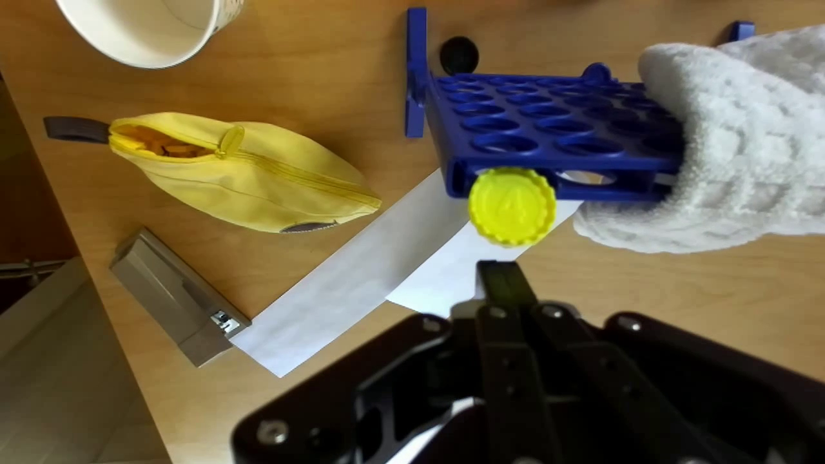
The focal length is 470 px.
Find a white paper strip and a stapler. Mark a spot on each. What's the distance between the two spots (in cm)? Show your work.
White paper strip: at (360, 277), depth ≈ 47.2 cm
Stapler: at (177, 292), depth ≈ 43.6 cm
Offset in the image plane ≈ 16.5 cm
Depth offset = 47.2 − 43.6 = 3.6 cm
Straight-line distance = √(offset in the image plane² + depth offset²) = √(16.5² + 3.6²) = 16.9 cm
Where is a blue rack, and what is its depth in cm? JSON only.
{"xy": [547, 143], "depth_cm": 19.5}
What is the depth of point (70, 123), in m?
0.314
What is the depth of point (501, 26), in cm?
37.4
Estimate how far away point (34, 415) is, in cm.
79.4
